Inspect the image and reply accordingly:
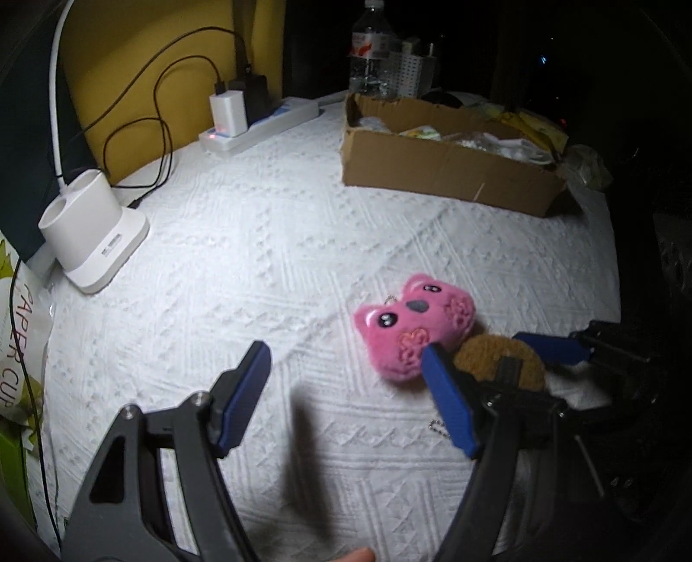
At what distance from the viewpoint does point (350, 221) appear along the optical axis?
0.229 metres

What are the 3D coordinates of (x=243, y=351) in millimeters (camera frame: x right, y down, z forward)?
(-62, 45, 153)

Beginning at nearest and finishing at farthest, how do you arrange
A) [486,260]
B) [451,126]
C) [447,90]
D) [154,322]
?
[154,322] < [486,260] < [451,126] < [447,90]

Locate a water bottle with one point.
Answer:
(368, 47)

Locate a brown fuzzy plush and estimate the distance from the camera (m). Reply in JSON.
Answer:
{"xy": [493, 359], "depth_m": 0.130}

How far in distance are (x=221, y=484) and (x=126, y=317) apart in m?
0.177

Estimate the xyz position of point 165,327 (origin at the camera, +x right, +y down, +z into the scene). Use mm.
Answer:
(-126, 34, 155)

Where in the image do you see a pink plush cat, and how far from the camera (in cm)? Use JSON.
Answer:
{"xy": [417, 321], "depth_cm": 13.9}

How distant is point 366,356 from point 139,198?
0.985 feet

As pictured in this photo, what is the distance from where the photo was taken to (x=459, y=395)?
77mm

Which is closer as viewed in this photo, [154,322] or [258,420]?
[258,420]

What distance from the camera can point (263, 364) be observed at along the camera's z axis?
107 millimetres

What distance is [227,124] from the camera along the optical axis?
0.871 ft

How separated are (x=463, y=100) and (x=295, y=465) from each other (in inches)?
25.97

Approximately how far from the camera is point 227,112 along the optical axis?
0.251m

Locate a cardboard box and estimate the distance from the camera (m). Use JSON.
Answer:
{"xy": [450, 166], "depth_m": 0.223}

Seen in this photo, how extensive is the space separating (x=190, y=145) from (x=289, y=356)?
339 mm

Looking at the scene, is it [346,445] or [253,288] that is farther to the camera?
[253,288]

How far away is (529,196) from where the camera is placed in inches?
9.37

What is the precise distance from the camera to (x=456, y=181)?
23.9cm

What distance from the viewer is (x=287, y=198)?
0.795ft
